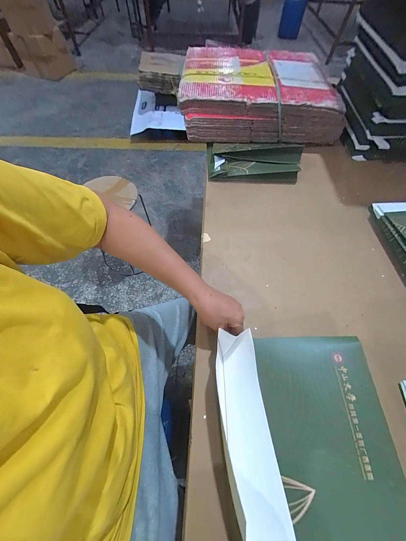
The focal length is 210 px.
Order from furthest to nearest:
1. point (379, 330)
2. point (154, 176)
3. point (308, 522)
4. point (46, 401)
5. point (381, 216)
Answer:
point (154, 176) > point (381, 216) > point (379, 330) > point (308, 522) > point (46, 401)

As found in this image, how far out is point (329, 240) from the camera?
0.526 meters

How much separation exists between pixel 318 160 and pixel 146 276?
38.36 inches

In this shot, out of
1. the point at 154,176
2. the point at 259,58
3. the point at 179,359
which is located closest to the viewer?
the point at 259,58

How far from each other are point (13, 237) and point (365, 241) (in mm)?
676

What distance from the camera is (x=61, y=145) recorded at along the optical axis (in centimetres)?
168.1

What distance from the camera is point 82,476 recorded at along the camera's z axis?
0.611ft

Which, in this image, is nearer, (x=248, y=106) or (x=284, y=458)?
(x=284, y=458)

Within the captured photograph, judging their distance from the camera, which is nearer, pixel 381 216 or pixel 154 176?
pixel 381 216

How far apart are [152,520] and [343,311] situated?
492 millimetres

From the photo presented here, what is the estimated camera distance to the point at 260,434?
0.319 metres

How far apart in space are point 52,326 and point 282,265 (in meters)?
0.444

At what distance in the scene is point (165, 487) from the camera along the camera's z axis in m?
0.369

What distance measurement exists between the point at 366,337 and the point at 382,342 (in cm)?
2.9

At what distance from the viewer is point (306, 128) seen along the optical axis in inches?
25.86

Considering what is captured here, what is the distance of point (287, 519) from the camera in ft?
0.832

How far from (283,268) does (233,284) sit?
12.3 centimetres

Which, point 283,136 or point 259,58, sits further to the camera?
point 259,58

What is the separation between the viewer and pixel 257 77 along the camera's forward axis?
0.709 meters

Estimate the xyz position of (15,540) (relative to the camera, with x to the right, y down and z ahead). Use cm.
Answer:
(-11.9, 17.1, 13.5)

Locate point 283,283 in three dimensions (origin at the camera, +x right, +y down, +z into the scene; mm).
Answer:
(179, 28, 470)

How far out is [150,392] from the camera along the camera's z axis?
43.3 centimetres

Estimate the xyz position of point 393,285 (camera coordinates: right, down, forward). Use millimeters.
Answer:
(429, 35, 481)
